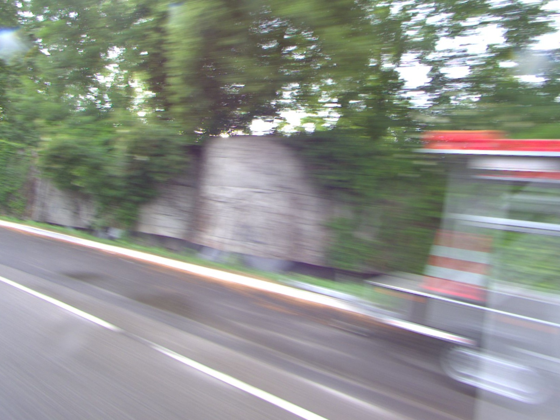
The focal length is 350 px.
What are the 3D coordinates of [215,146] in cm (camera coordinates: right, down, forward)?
(-208, -196, 1103)

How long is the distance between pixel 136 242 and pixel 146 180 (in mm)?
2208

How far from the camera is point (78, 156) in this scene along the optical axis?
36.8 ft

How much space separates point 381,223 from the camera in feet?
34.6

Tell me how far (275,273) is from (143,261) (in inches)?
139

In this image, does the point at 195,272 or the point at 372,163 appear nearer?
the point at 195,272

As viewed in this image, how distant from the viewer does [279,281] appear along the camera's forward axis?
25.3 ft

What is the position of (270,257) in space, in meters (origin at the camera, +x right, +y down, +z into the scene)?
(-0.26, 1.30, 9.85)

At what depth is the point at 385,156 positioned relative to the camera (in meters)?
10.7

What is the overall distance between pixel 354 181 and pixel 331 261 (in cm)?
237

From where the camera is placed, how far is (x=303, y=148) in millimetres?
9608

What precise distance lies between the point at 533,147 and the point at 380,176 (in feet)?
22.3

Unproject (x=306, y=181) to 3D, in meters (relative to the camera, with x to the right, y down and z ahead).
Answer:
(0.73, -0.77, 9.87)

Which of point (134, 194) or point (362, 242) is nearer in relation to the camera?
point (362, 242)

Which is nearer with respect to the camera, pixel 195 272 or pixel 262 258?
pixel 195 272

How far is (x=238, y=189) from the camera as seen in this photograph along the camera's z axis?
10192 millimetres

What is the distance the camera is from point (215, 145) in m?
11.0

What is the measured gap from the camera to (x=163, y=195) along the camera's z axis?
40.4 feet

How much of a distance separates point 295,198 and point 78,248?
21.2 ft

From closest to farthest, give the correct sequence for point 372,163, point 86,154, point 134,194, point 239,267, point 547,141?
1. point 547,141
2. point 239,267
3. point 372,163
4. point 86,154
5. point 134,194

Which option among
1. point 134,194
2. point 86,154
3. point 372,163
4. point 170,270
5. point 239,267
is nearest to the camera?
point 170,270

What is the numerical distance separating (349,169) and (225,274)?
4.72 meters

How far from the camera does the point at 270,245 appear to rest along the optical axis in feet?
32.4
